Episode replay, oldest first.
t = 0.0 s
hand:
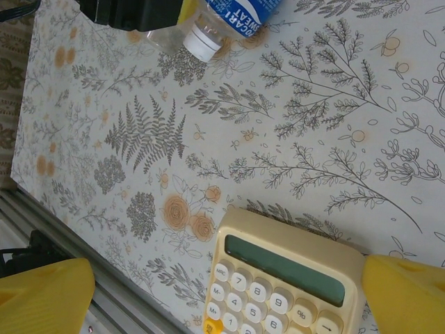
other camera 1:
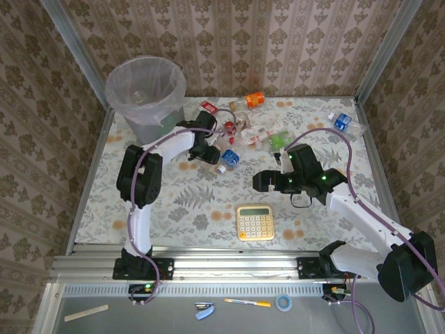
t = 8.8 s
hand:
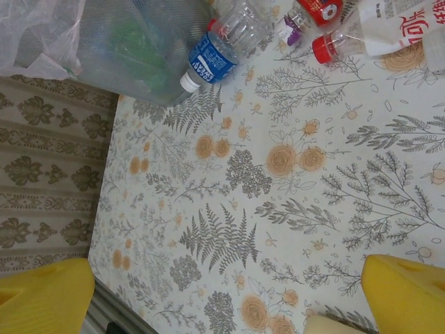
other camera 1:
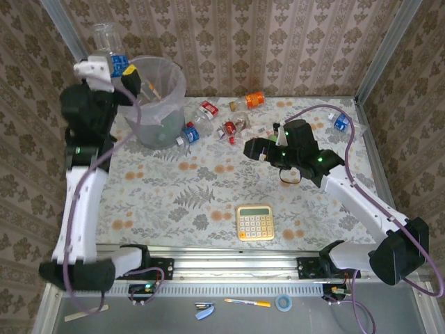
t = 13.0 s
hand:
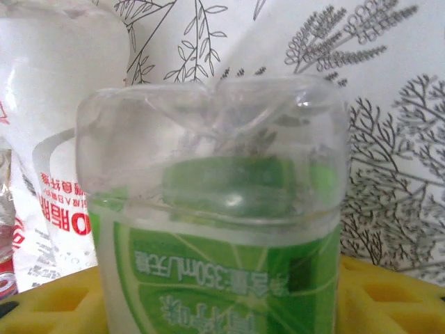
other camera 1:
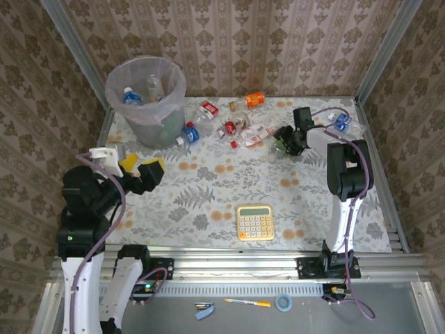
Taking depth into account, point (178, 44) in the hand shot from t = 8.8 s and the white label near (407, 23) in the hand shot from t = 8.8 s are 29.1cm apart.
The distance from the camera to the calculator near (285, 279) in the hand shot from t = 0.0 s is 21.2cm.
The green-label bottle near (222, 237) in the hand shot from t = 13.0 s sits 5.5cm from the camera.
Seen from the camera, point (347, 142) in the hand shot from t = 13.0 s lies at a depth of 8.1cm.
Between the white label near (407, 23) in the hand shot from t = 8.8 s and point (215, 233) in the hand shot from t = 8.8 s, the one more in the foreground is the white label near (407, 23) in the hand shot from t = 8.8 s.
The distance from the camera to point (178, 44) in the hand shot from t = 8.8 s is 40.7cm.
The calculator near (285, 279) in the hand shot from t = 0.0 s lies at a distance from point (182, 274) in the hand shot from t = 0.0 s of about 13.2cm.
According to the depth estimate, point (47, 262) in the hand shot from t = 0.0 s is 42.6cm from the camera.
